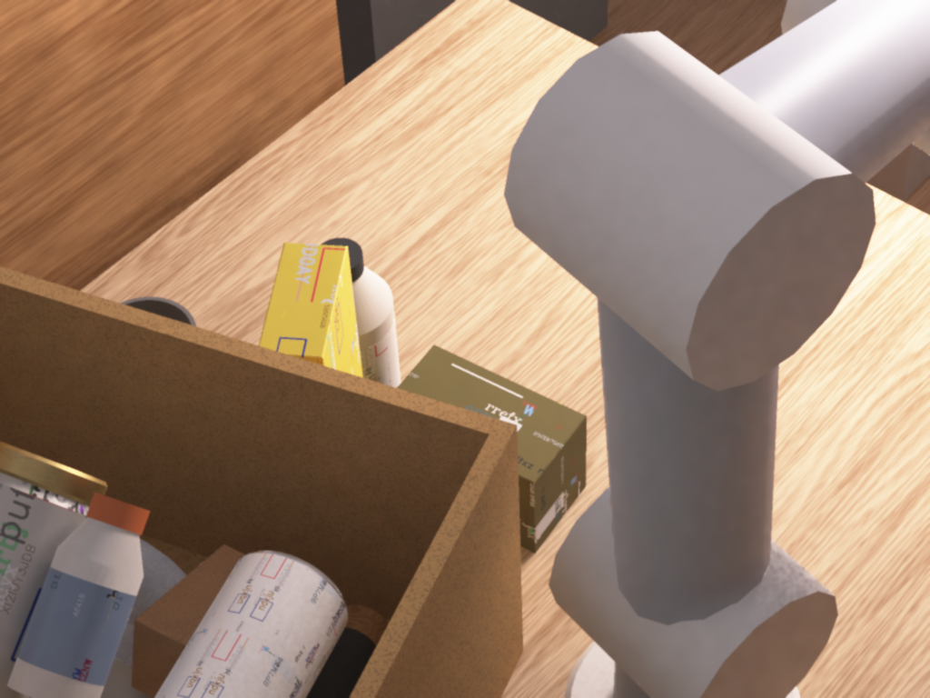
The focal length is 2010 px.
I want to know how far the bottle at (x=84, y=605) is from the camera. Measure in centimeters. 100.8
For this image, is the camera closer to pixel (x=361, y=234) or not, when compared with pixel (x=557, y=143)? no
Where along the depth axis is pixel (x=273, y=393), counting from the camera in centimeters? 112.3
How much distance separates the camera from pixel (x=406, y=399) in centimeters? 108.6
